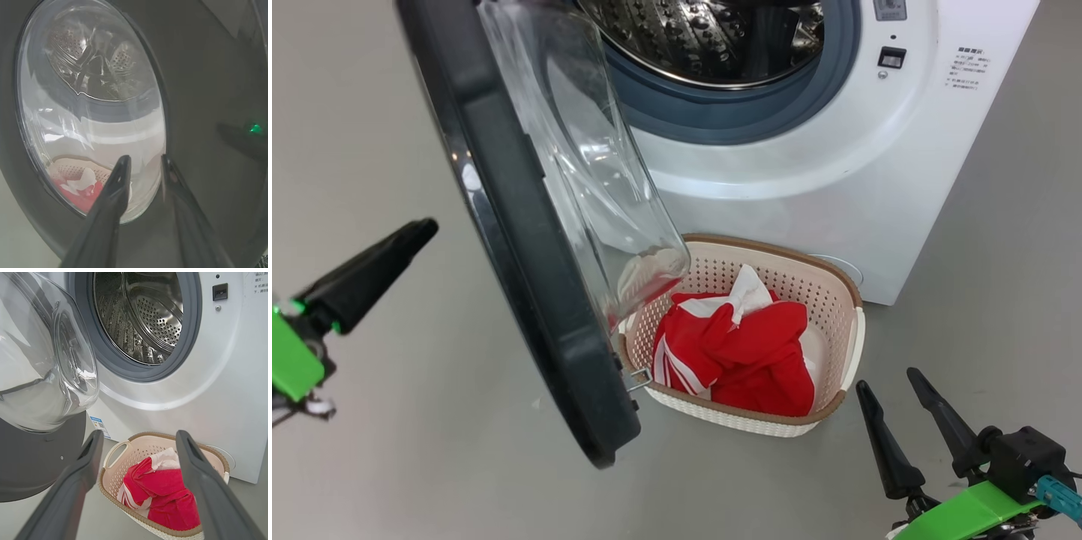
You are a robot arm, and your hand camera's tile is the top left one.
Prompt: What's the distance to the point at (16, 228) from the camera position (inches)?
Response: about 21.2 inches

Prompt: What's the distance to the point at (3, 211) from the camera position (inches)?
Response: about 21.4 inches

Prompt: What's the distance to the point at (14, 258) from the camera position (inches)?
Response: about 19.5 inches

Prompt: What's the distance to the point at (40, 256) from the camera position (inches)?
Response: about 21.0 inches

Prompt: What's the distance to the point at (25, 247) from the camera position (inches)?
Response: about 20.7 inches

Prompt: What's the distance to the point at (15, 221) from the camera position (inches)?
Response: about 21.6 inches

